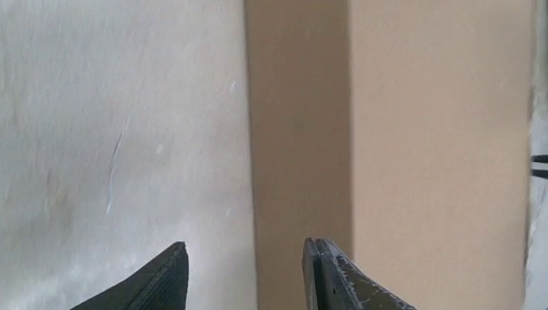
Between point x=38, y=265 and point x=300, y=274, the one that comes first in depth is point x=38, y=265.
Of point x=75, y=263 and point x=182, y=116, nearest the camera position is point x=75, y=263.
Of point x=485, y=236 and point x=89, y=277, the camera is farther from point x=485, y=236.
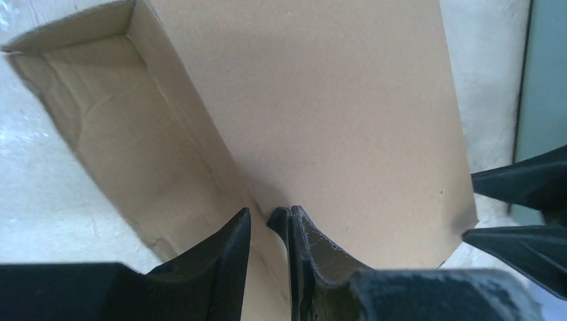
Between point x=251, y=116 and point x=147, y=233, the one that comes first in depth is point x=251, y=116.
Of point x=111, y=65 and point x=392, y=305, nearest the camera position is point x=392, y=305.
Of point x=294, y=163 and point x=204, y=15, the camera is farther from point x=294, y=163.
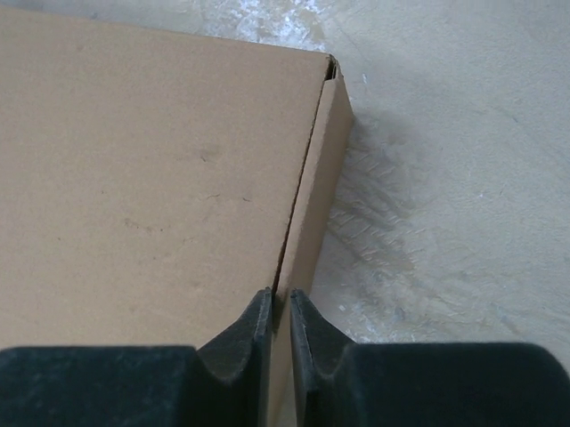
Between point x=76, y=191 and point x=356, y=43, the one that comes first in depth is point x=76, y=191.
